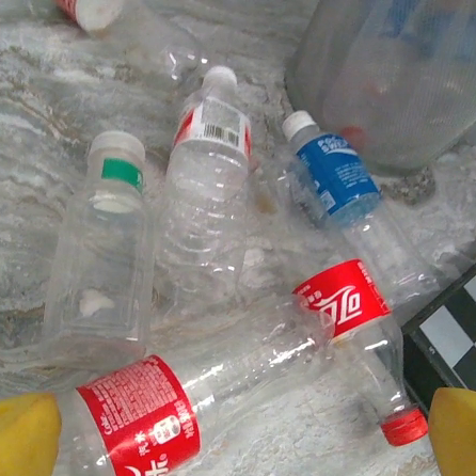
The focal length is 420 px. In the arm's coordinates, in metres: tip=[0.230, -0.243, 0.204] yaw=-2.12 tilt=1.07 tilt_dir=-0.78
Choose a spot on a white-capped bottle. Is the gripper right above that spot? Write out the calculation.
White-capped bottle: pixel (97, 310)
Where the gripper would land: (132, 472)
Gap right in the picture ≈ -0.030 m
Gap up in the picture ≈ 0.078 m
Picture right, in the arm's axes = (cos(yaw), sin(yaw)) = (cos(-2.12), sin(-2.12)) = (-0.522, -0.853)
Picture up, in the arm's axes = (-sin(yaw), cos(yaw)) = (0.853, -0.522)
Move = gap right · picture right + gap up · picture up = -0.030 · (-0.522, -0.853) + 0.078 · (0.853, -0.522) = (0.082, -0.015) m
Goal = tip + move = (0.230, -0.243) + (0.082, -0.015) = (0.312, -0.258) m
Length of the move = √(0.082² + (-0.015)²) = 0.083 m
Lined up (within 0.02 m)? 0.083 ≥ 0.02, so no
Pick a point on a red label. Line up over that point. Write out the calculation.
Red label: pixel (140, 408)
Where the gripper would land: (132, 472)
Gap right in the picture ≈ -0.001 m
Gap up in the picture ≈ 0.027 m
Picture right, in the arm's axes = (cos(yaw), sin(yaw)) = (cos(-2.12), sin(-2.12)) = (-0.522, -0.853)
Picture up, in the arm's axes = (-sin(yaw), cos(yaw)) = (0.853, -0.522)
Move = gap right · picture right + gap up · picture up = -0.001 · (-0.522, -0.853) + 0.027 · (0.853, -0.522) = (0.024, -0.013) m
Goal = tip + move = (0.230, -0.243) + (0.024, -0.013) = (0.254, -0.256) m
Length of the move = √(0.024² + (-0.013)²) = 0.027 m
Already lined up (within 0.02 m)? 0.027 ≥ 0.02, so no
